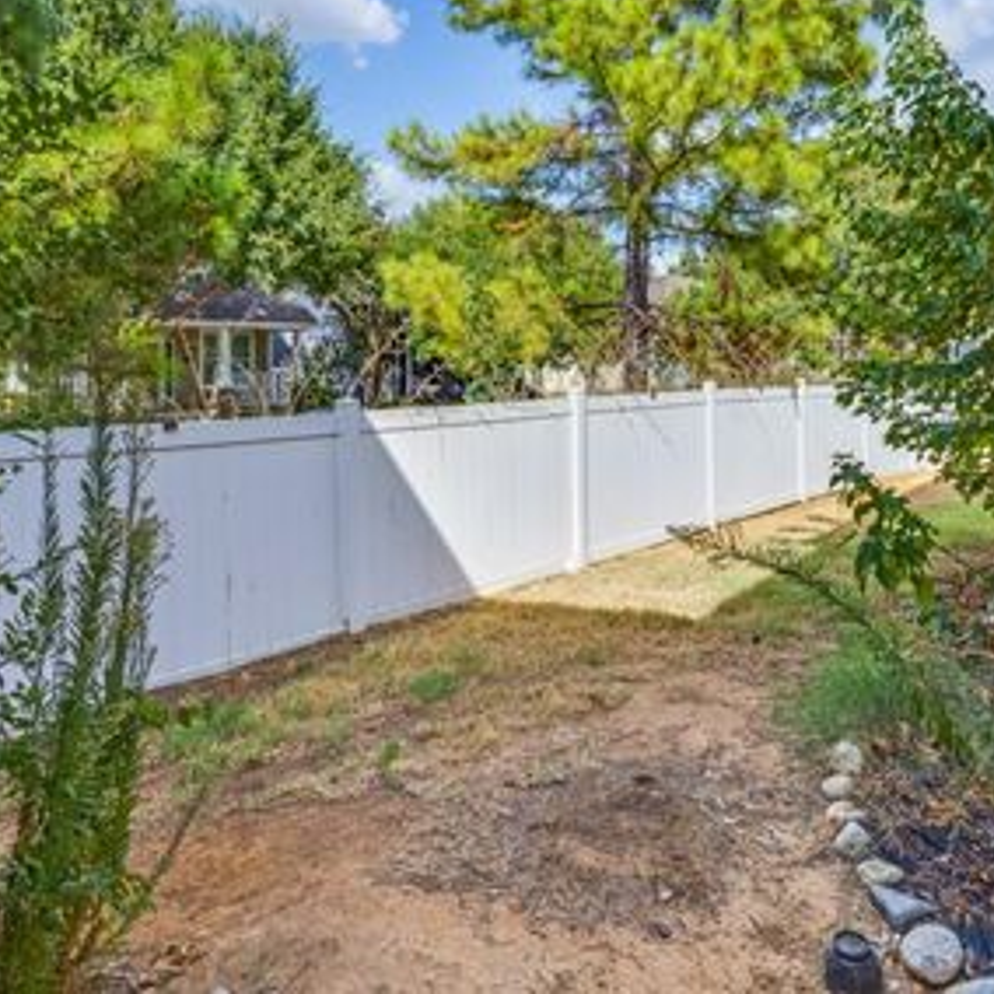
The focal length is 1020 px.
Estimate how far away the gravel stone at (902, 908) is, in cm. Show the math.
Endpoints: (868, 888), (936, 913)
Actual size ≈ 17.6 cm
Apparent size = √((936 - 868)² + (913 - 888)²) = 72 px
Depth = focal length · actual size / apparent size = 1020 · 17.6 / 72 = 249.3 cm
